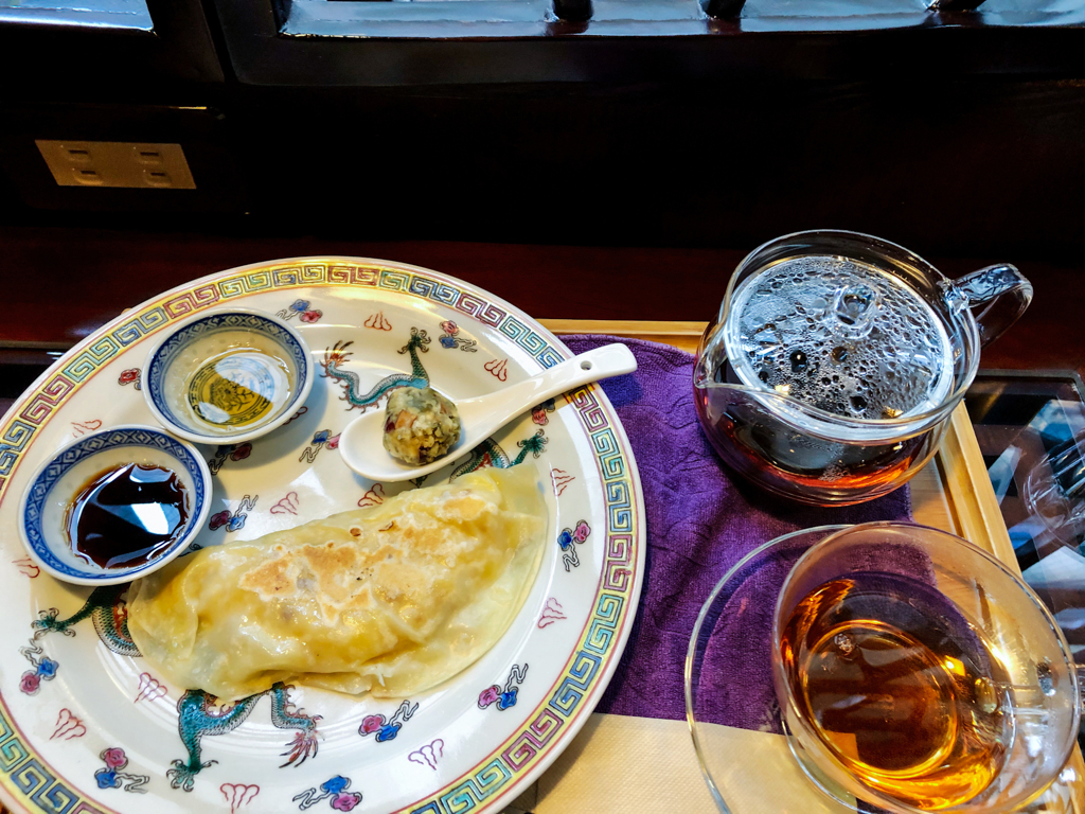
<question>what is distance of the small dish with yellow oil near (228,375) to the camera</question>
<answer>About 14.4in</answer>
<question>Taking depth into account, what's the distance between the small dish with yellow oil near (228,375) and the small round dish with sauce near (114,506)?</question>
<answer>About 2.8in</answer>
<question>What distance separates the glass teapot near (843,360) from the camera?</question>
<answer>About 12.3in</answer>
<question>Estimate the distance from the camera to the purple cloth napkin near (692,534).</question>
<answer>About 13.3in</answer>
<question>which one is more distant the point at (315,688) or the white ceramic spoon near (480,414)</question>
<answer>The white ceramic spoon near (480,414)</answer>
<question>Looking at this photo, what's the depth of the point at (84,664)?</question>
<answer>About 12.0in</answer>
